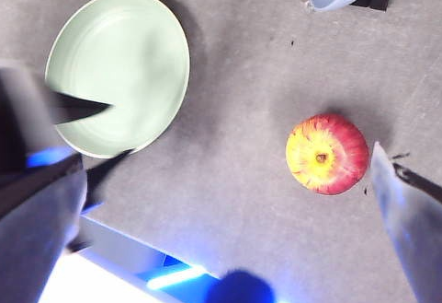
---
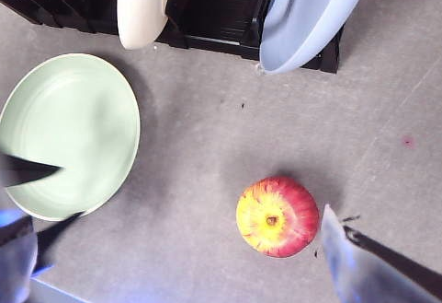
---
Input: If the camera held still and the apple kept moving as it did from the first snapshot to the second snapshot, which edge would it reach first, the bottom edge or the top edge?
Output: the bottom edge
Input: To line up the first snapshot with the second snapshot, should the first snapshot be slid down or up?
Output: down
